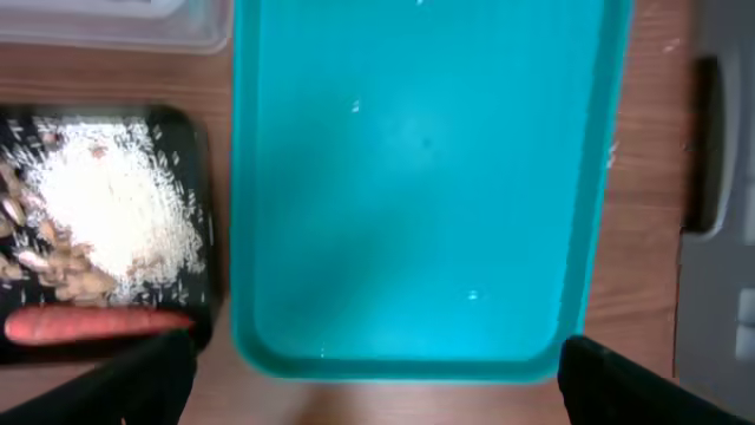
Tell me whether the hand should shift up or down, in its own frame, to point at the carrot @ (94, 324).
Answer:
Down
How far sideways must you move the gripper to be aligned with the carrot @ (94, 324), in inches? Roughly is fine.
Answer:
Left: 9 in
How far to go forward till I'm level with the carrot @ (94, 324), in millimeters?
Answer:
155 mm
